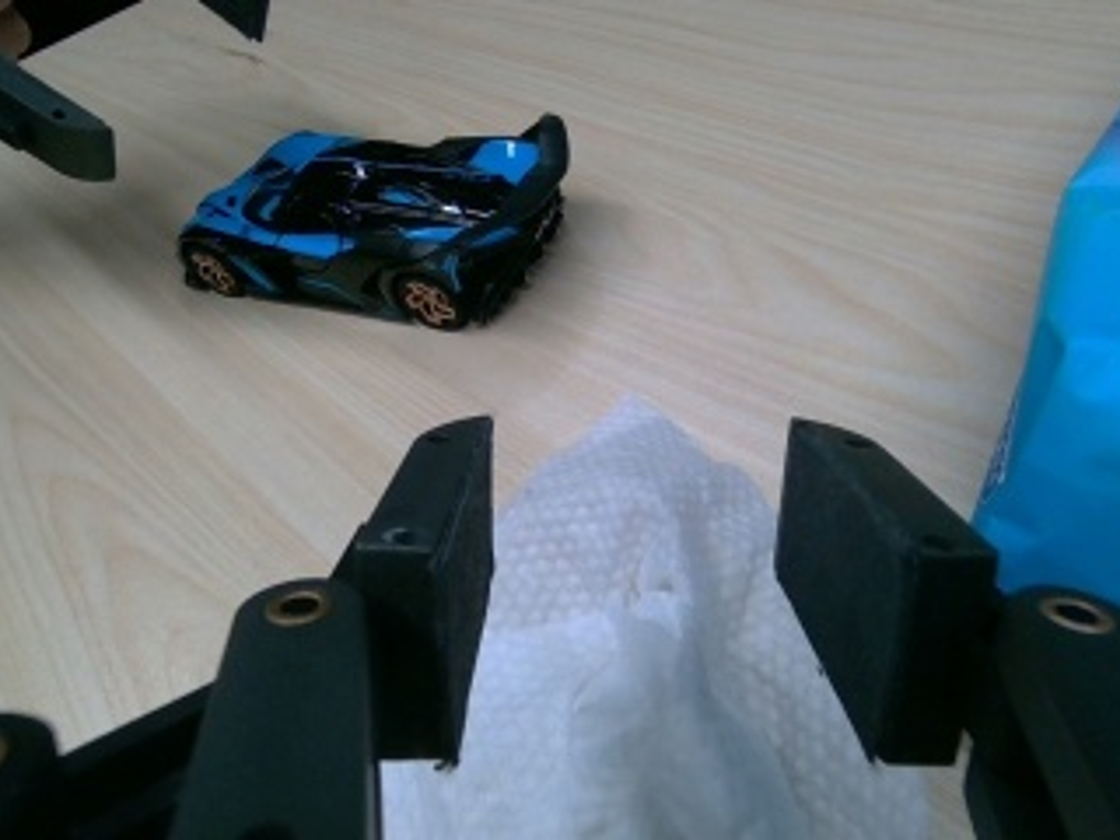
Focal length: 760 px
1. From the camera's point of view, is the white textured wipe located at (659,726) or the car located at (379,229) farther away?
the car
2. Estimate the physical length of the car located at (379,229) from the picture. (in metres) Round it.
0.13 m
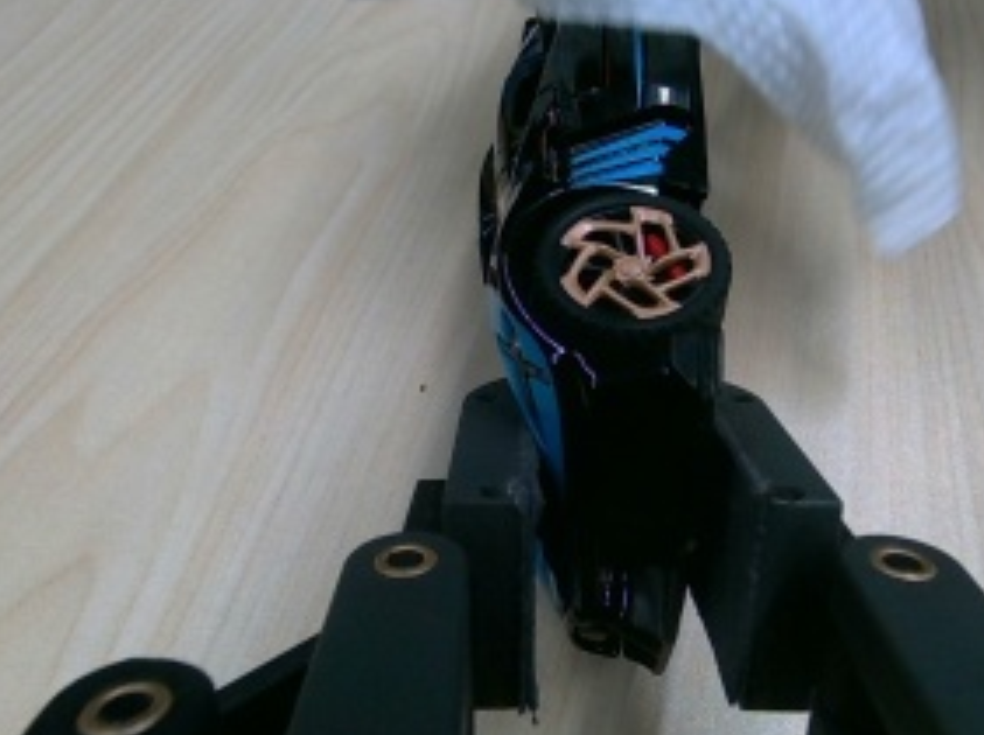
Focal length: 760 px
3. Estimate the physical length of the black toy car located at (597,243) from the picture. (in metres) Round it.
0.08 m
